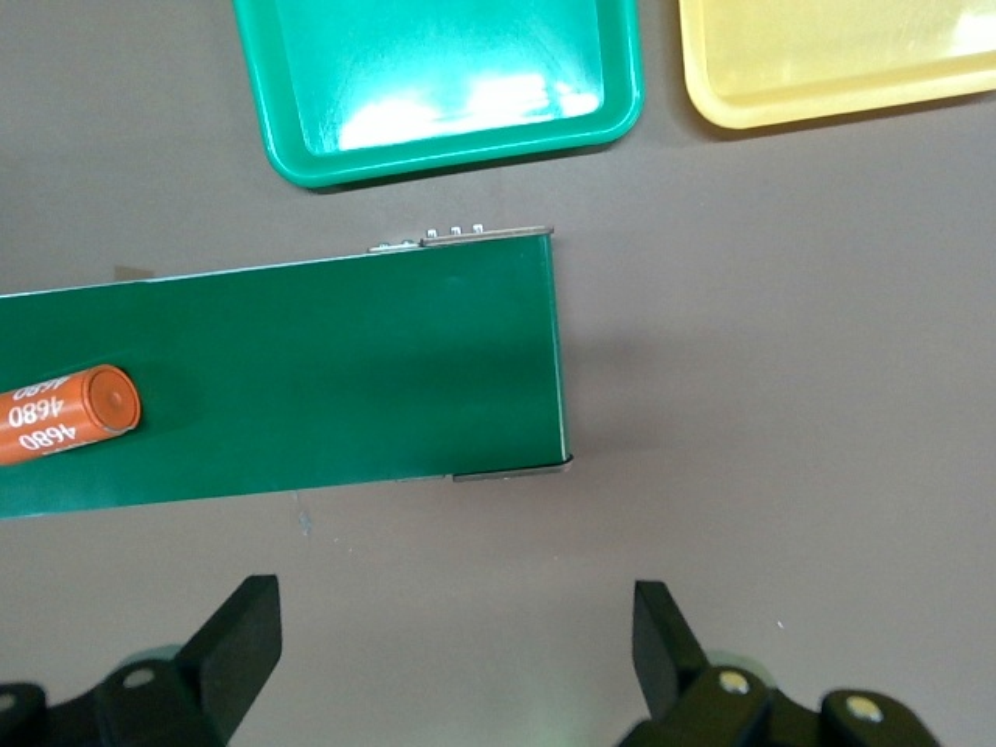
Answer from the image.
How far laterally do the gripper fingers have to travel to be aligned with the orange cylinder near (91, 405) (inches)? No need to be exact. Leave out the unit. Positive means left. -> +9
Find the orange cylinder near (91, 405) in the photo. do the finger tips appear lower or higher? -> lower
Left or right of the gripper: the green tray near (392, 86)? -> left
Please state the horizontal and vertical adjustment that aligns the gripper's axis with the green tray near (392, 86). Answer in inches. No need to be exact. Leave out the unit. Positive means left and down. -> [+2, -9]
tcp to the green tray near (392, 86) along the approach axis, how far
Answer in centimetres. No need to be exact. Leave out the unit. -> 28
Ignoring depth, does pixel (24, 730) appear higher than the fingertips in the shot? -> no
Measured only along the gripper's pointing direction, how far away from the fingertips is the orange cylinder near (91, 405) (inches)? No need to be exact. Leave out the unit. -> 8
